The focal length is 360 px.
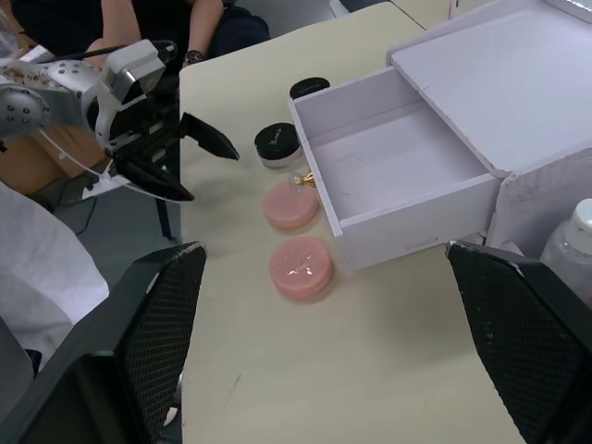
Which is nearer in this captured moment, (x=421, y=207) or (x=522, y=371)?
(x=522, y=371)

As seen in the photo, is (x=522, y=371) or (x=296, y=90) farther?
(x=296, y=90)

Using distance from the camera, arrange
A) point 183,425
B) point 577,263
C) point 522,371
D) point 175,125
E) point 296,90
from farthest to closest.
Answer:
1. point 296,90
2. point 175,125
3. point 183,425
4. point 577,263
5. point 522,371

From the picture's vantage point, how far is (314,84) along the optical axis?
0.469 m

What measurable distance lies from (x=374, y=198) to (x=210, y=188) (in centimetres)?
22.2

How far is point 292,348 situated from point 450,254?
0.208 m

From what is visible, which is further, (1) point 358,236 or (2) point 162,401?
(1) point 358,236

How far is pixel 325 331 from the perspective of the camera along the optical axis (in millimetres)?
284

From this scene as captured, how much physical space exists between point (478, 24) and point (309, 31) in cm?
39.4

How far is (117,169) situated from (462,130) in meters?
0.291

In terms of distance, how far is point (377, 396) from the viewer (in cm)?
24.6

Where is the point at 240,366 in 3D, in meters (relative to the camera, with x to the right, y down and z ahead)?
(-0.043, 0.116, 0.281)

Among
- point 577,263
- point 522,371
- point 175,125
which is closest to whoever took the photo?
point 522,371

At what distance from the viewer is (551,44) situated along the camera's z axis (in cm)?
25.2

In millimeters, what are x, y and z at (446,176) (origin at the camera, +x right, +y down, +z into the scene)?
(108, -29, 259)

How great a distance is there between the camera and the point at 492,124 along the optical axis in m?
0.216

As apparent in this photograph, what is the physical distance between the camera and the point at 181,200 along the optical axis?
35.3 centimetres

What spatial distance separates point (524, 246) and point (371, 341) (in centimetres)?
12.5

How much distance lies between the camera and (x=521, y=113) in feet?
0.710

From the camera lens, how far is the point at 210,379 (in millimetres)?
280

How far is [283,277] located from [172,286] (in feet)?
0.782

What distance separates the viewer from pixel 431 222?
217mm

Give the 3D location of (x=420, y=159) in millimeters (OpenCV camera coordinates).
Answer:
(96, -44, 280)
